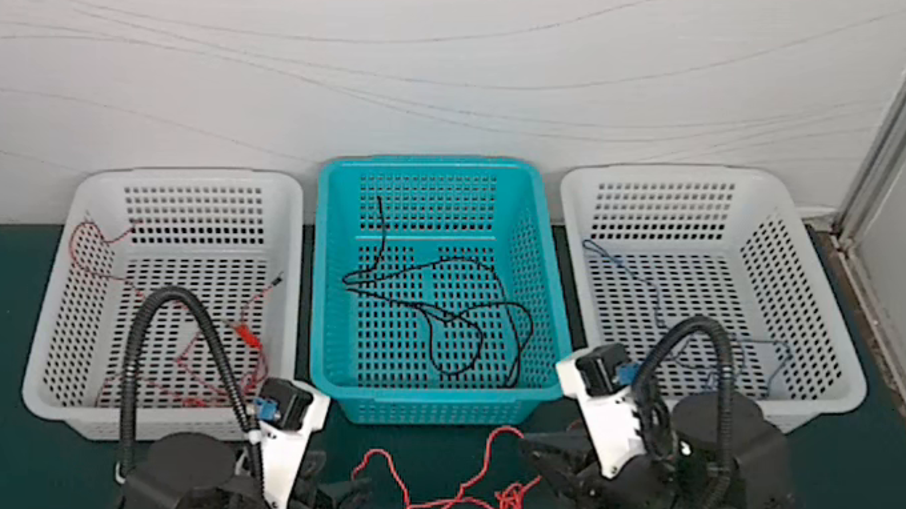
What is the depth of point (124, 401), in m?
0.594
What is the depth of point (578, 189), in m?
1.158
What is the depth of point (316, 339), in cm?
100.0
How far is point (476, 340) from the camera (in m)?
1.126
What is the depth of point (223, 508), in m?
0.634
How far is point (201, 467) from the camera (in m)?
0.633
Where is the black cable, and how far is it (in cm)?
(521, 327), 110.7 cm
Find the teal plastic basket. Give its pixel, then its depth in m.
(435, 293), 1.175 m
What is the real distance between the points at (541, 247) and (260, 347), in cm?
33.6
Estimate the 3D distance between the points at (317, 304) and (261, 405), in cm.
35.4
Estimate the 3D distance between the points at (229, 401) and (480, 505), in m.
0.267
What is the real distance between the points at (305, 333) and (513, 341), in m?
0.258
